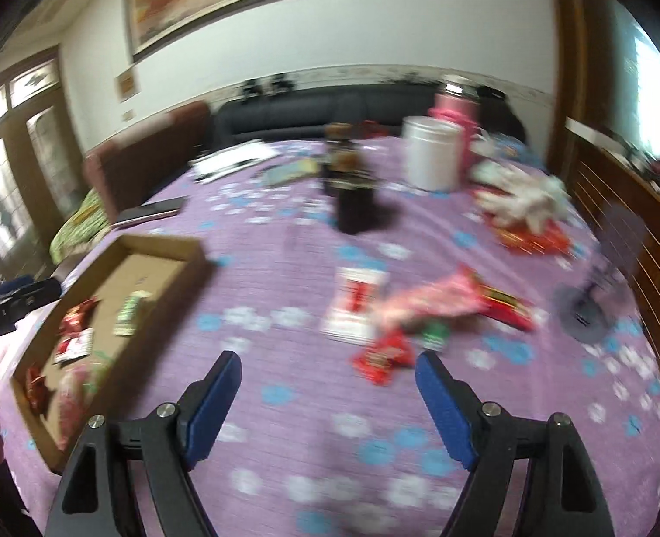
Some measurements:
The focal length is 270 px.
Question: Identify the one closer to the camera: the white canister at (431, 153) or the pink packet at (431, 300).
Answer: The pink packet.

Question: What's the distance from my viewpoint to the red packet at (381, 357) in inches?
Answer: ~7.2 inches.

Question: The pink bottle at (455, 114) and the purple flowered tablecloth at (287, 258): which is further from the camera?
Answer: The pink bottle.

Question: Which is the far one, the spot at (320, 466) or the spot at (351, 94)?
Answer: The spot at (351, 94).

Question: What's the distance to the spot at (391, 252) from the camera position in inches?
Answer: ~11.3 inches.

